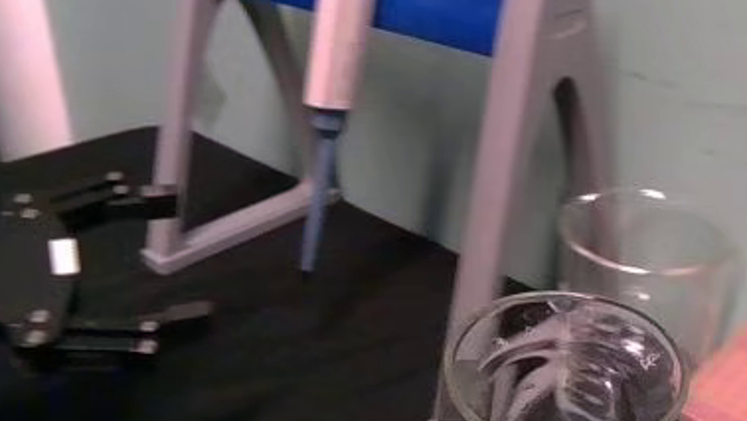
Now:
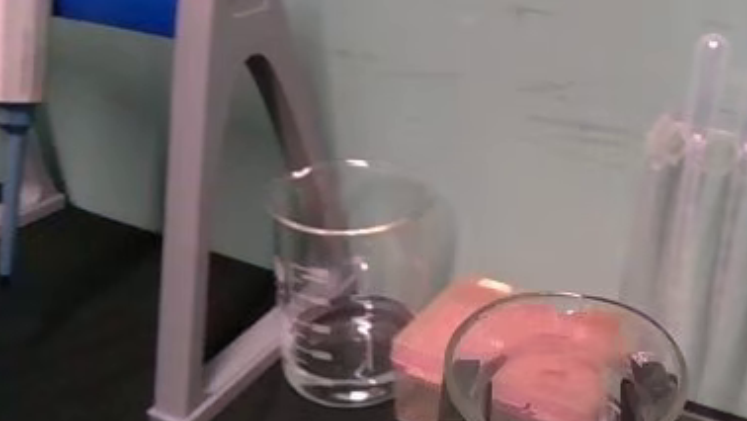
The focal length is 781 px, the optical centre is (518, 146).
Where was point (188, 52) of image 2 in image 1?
[507, 69]
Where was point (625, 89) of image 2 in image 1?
out of view
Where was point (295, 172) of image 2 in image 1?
[585, 196]
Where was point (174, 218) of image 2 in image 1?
[474, 237]
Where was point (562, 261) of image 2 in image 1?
out of view
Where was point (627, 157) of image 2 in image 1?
out of view
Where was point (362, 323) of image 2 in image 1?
hidden
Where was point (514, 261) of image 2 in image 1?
out of view
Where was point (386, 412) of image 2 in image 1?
out of view
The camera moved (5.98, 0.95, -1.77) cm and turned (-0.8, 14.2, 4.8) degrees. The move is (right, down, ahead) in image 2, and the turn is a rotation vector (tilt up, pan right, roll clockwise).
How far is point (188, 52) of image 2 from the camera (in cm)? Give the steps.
Same point in image 1: (507, 69)
Lens distortion: small
With the camera's turn undone = (507, 69) rotated by (0.8, -14.2, -4.8) degrees = (301, 65)
Disparity in x = 301 - 188 = 113 px
Pixels from centre = 301 - 518 = -217 px
Depth = (focal length * move right - pixels from centre * move ahead) / disparity = (781 * 5.98 - (-217) * (-1.77)) / 113 = (4670.38 - 384.09) / 113 = 4286.29 / 113 = 37.9 cm
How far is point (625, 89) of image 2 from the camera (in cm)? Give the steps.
Same point in image 1: out of view, so can't triangulate
Depth: about 41.4 cm
